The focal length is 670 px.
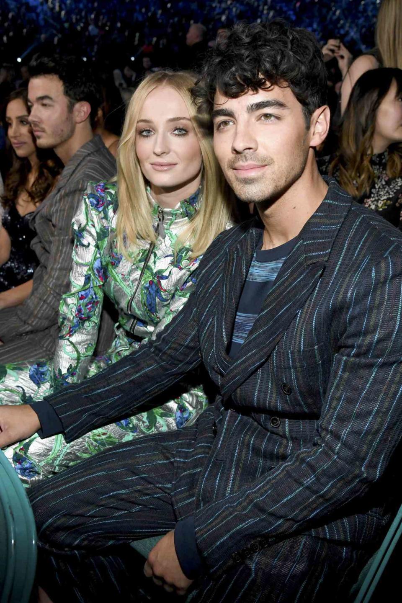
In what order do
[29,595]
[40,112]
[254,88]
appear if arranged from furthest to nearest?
[40,112]
[254,88]
[29,595]

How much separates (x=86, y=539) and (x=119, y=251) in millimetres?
873

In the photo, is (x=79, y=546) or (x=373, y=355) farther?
(x=79, y=546)

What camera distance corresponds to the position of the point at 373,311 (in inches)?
50.0

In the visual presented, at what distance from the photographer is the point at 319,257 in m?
1.39

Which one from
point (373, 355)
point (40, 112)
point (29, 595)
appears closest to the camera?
point (29, 595)

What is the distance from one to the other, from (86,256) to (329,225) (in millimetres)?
934

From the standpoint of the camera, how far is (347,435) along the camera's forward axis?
49.7 inches

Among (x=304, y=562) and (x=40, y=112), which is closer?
(x=304, y=562)

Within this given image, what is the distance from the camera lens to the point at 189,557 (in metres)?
1.33

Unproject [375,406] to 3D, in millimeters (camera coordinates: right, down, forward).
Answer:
(326, 196, 1252)

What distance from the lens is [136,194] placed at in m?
2.10

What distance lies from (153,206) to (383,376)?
3.54 feet

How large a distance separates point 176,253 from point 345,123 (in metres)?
1.20

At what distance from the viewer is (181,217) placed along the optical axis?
81.0 inches

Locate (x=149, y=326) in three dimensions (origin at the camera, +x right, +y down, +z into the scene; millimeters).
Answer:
(-158, 78, 2062)

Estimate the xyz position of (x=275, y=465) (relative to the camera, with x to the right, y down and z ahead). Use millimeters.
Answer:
(159, 350, 1431)

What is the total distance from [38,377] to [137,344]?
1.11 ft

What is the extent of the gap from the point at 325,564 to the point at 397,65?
2.59 metres

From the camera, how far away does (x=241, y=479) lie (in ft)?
4.75

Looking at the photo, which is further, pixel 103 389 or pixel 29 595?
pixel 103 389

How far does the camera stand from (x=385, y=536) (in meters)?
1.29

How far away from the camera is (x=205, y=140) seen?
2.02 metres
